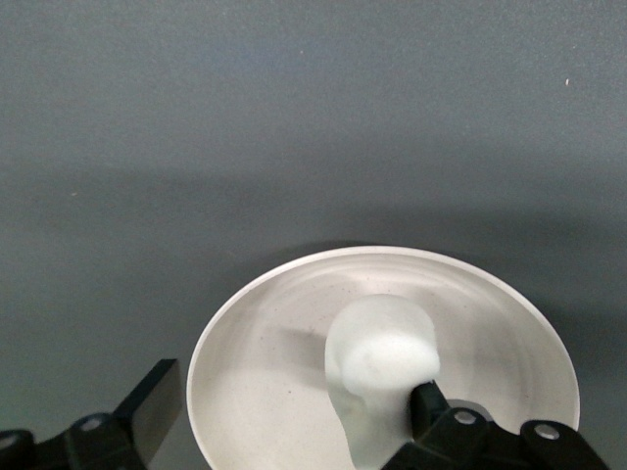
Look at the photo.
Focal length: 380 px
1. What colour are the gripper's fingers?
The gripper's fingers are black.
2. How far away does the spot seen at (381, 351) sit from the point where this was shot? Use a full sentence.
Seen from the camera, the spot seen at (381, 351) lies at a depth of 13 cm.
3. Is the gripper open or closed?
Open
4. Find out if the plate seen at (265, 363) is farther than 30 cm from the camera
no
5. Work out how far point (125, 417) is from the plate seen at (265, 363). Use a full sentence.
The distance of point (125, 417) from the plate seen at (265, 363) is about 11 cm.
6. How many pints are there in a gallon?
8 pints
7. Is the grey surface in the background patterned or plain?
Plain, with tiny specks
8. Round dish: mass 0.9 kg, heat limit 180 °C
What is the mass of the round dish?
The round dish has a mass of 0.9 kg.
